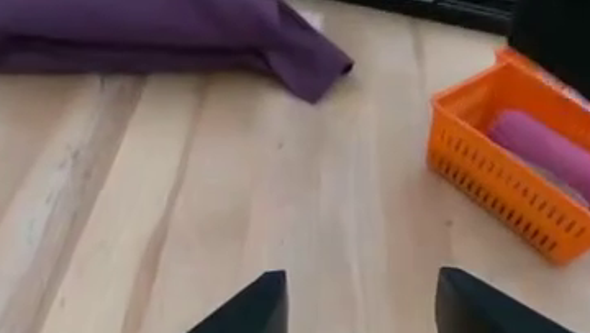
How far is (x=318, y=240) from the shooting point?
334 mm

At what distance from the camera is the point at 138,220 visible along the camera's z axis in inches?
12.58

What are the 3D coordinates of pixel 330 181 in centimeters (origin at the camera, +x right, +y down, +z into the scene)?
(2.5, 1.1, 37.5)

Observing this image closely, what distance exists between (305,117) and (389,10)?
22.0cm

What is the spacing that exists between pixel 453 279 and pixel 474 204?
305 mm

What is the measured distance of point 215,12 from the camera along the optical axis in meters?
0.400

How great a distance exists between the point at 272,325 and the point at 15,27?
0.361 meters

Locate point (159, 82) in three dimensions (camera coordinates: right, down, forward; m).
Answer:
(-0.104, -0.064, 0.418)

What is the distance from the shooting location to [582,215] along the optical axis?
0.321m

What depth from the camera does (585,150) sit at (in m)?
0.400

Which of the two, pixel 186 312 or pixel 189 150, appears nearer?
pixel 186 312

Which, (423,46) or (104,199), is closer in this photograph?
(104,199)

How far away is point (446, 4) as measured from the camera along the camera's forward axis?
0.575 meters

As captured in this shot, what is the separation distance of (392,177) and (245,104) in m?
0.127

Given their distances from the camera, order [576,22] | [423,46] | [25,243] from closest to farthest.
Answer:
[576,22], [25,243], [423,46]

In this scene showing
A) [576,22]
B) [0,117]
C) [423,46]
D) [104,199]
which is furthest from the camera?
[423,46]

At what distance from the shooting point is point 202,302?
0.287 metres

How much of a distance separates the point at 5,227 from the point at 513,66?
0.376 metres

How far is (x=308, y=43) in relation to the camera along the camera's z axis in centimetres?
46.3

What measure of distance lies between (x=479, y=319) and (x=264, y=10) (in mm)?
363

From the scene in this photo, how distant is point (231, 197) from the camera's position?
13.63 inches

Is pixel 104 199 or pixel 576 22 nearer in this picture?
pixel 576 22

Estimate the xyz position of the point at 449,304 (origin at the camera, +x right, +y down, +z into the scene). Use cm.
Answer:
(2.8, 2.5, 9.5)
